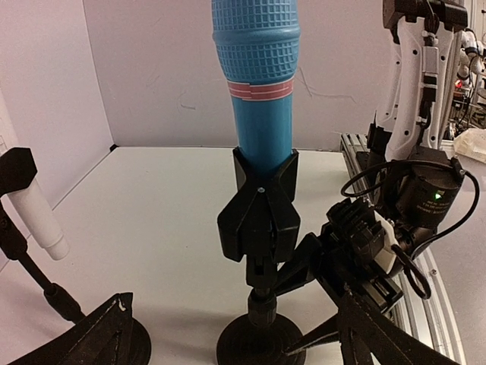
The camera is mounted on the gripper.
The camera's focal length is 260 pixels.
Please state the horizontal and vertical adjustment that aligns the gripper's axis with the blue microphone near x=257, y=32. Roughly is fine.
right by 1 centimeter; up by 10 centimeters
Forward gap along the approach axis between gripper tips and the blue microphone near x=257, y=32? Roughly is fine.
6 centimeters
